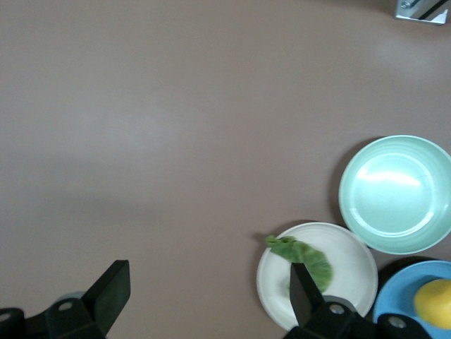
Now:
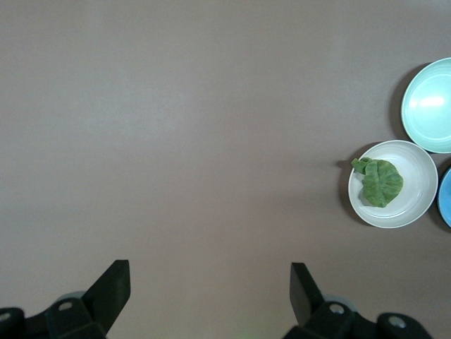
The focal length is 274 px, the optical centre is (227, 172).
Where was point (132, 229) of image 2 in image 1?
out of view
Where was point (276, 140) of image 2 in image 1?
[185, 191]
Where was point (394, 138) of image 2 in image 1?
[329, 219]
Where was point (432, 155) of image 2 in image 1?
[373, 252]
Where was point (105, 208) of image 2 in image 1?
out of view
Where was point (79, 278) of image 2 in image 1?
out of view
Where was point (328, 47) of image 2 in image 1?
[265, 94]
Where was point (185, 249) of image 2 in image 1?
[51, 301]
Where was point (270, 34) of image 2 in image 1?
[199, 66]
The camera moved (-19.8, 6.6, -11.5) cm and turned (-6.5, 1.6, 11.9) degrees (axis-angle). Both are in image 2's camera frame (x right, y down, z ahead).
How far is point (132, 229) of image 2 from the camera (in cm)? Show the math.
Same point in image 1: out of view, so can't triangulate
Estimated depth ≈ 64.2 cm
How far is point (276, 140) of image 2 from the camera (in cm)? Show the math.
Same point in image 1: (185, 191)
Lens distortion: small
Without the rotation = (185, 191) rotated by (6.5, -1.6, -11.9) degrees = (179, 169)
Shift in x = 179 − 276 = -97 px
Pixels from centre = 179 − 227 = -48 px
Depth = (focal length × move right − pixels from centre × move ahead) ÷ shift = (274 × (-19.8) − (-48) × (-11.5)) ÷ (-97) = (-5425.2 − 552) ÷ (-97) = -5977.2 ÷ (-97) = 61.6 cm
